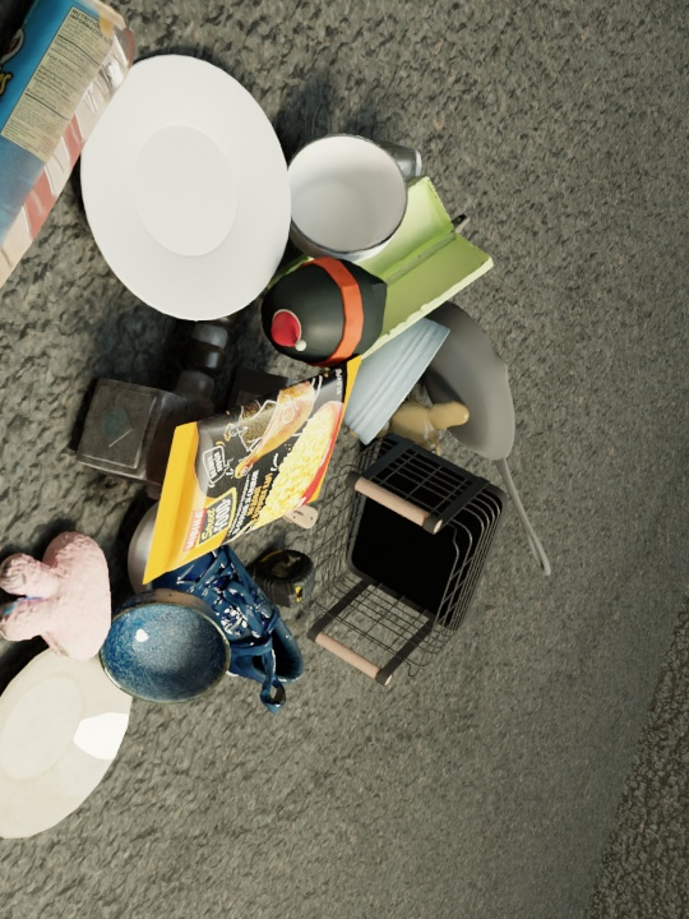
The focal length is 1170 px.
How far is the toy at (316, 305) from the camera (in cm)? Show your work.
Edges: (261, 310), (384, 310)
Actual size ~ 10.7 cm
Apparent size = 384 - 261 = 123 px
Depth = focal length * actual size / apparent size = 1170 * 10.7 / 123 = 101.8 cm
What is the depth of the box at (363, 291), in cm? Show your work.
Edges: (275, 347), (462, 218)
Actual size ~ 21.6 cm
Apparent size = sqrt((462 - 275)**2 + (347 - 218)**2) = 227 px
Depth = focal length * actual size / apparent size = 1170 * 21.6 / 227 = 111.3 cm
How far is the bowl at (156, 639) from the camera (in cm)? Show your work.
Edges: (99, 653), (229, 653)
Actual size ~ 11.5 cm
Apparent size = 229 - 99 = 130 px
Depth = focal length * actual size / apparent size = 1170 * 11.5 / 130 = 103.5 cm
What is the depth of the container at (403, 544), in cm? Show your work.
Edges: (446, 459), (346, 662)
Actual size ~ 24.9 cm
Apparent size = sqrt((446 - 346)**2 + (662 - 459)**2) = 226 px
Depth = focal length * actual size / apparent size = 1170 * 24.9 / 226 = 128.9 cm
